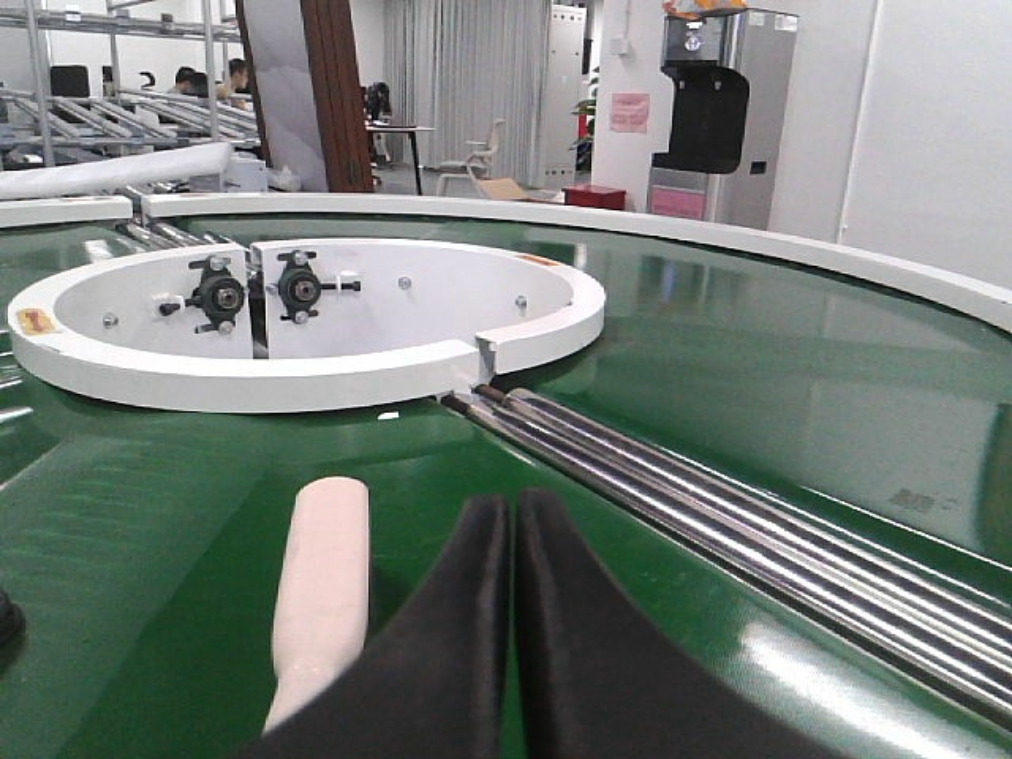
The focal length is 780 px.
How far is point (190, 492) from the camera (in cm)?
51.2
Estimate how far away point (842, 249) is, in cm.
128.7
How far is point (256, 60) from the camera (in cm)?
228.8
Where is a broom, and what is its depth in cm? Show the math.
Position in the image: (324, 593)
Opposite edges: (276, 601), (369, 610)
Size in pixels = √((369 - 276)² + (610 - 601)²) = 93 px
Actual size ≈ 3.9 cm
Distance = focal length · actual size / size in pixels = 780 · 3.9 / 93 = 32.7 cm
